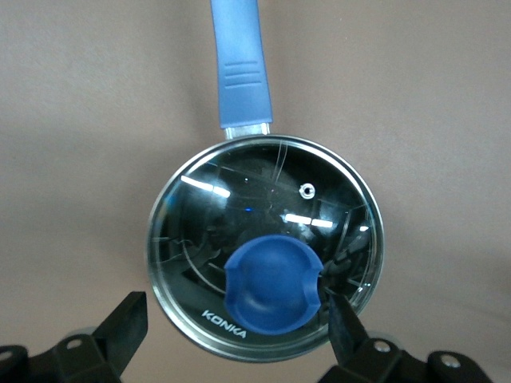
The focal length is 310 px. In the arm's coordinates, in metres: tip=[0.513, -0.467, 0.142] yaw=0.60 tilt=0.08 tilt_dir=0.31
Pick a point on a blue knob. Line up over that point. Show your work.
Blue knob: pixel (274, 283)
Going straight down, the gripper lands at: (238, 303)
Error right in the image: about 0.021 m
Error up in the image: about 0.009 m
Image right, in the arm's axes = (cos(yaw), sin(yaw)) = (cos(0.60), sin(0.60)) = (0.825, 0.565)
Image up, in the arm's axes = (-sin(yaw), cos(yaw)) = (-0.565, 0.825)
Move = error right * image right + error up * image up = 0.021 * (0.825, 0.565) + 0.009 * (-0.565, 0.825) = (0.012, 0.019) m
New position = tip + move = (0.513, -0.467) + (0.012, 0.019) = (0.525, -0.448) m
Distance to move = sqrt(0.012^2 + 0.019^2) = 0.022 m
Lined up before moving (within 0.02 m)? 0.022 >= 0.02, so no
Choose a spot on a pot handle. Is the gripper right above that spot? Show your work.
Pot handle: pixel (239, 64)
Going straight down, the gripper lands at: (238, 303)
Error right in the image: about 0.005 m
Error up in the image: about 0.142 m
Image right, in the arm's axes = (cos(yaw), sin(yaw)) = (cos(0.60), sin(0.60)) = (0.825, 0.565)
Image up, in the arm's axes = (-sin(yaw), cos(yaw)) = (-0.565, 0.825)
Move = error right * image right + error up * image up = 0.005 * (0.825, 0.565) + 0.142 * (-0.565, 0.825) = (-0.076, 0.120) m
New position = tip + move = (0.513, -0.467) + (-0.076, 0.120) = (0.437, -0.347) m
Distance to move = sqrt((-0.076)^2 + 0.120^2) = 0.142 m
Lined up (within 0.02 m)? 0.142 >= 0.02, so no
